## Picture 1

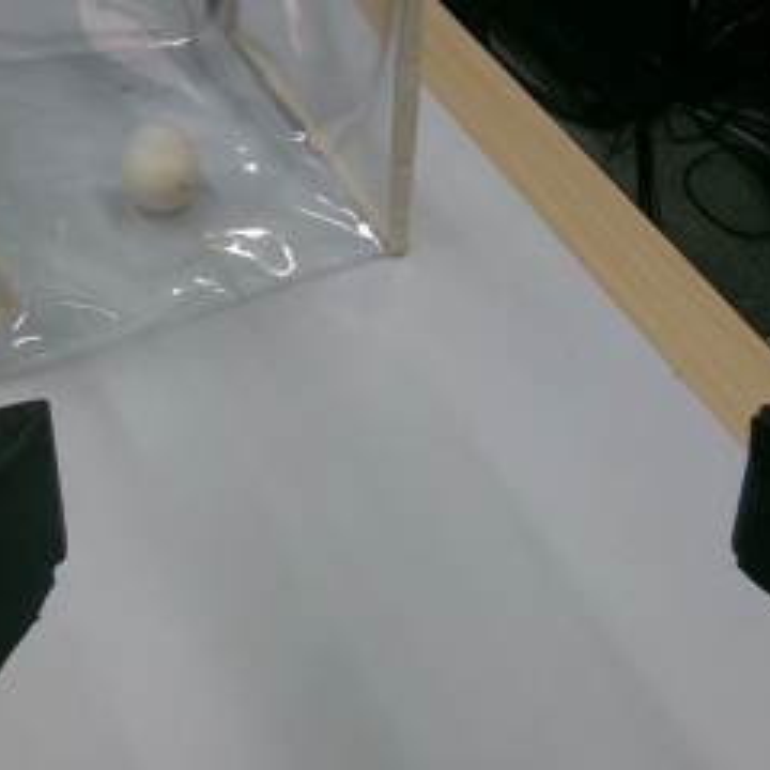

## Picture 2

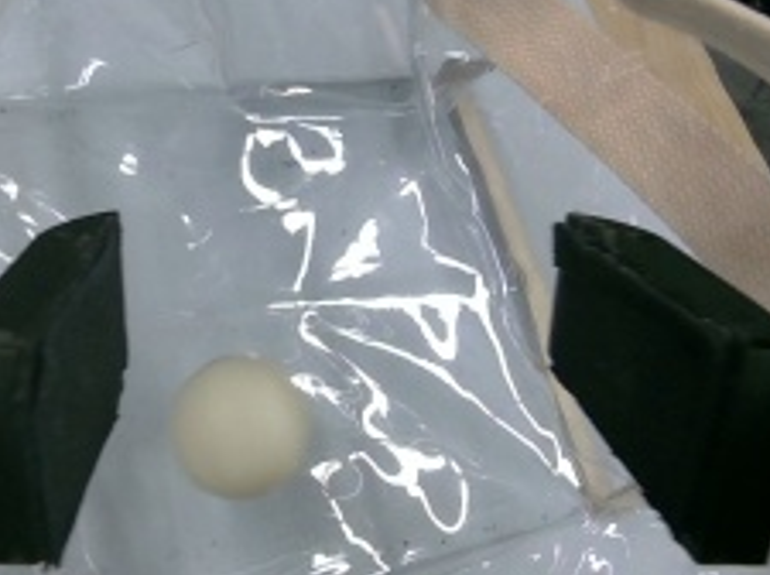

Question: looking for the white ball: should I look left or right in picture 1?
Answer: left

